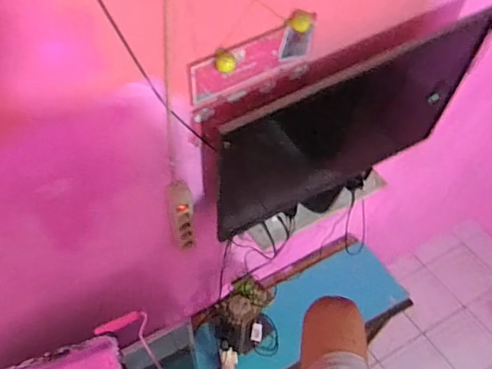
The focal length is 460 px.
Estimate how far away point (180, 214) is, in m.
1.24
